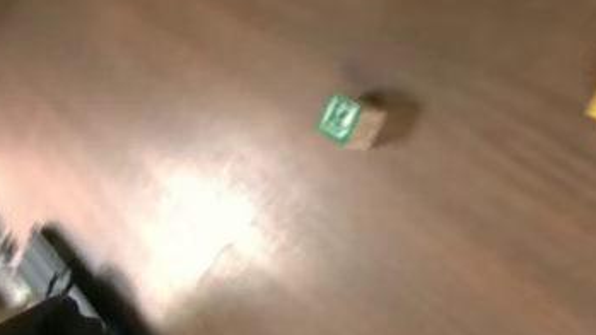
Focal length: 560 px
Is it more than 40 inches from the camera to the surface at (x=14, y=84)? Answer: no
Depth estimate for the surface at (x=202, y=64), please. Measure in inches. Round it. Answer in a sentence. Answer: It's roughly 20 inches from the lens.
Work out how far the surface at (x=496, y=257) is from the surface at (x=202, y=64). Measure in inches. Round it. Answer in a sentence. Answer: That's roughly 12 inches.
